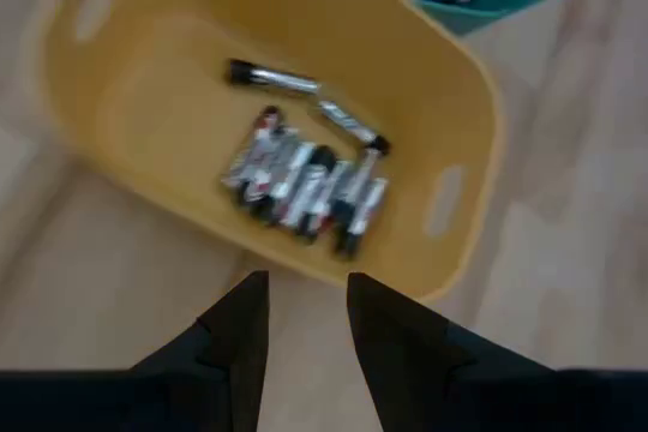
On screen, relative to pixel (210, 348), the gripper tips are higher.
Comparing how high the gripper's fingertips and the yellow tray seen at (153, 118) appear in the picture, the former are lower.
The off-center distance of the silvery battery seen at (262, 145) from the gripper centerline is 1.5 cm left.
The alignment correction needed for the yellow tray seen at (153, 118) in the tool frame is 6.1 cm left and 4.0 cm up.
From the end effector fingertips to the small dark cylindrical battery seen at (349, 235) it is 7.8 cm.
